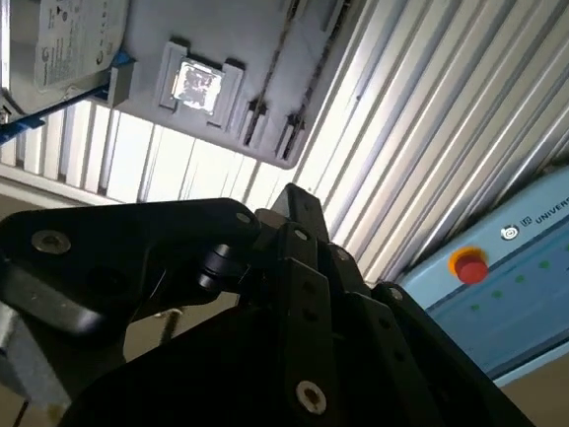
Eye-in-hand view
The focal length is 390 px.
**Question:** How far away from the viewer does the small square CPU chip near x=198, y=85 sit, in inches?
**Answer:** Approx. 12.7 inches.

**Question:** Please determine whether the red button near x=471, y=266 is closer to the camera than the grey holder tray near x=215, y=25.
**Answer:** No.

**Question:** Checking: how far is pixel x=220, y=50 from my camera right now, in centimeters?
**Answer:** Approx. 32.0 centimeters.

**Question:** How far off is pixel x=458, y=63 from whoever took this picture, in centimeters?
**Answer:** Approx. 33.3 centimeters.

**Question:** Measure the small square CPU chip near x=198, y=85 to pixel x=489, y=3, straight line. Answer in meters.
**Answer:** Approx. 0.242 meters.

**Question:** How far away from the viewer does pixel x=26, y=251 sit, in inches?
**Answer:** Approx. 2.7 inches.

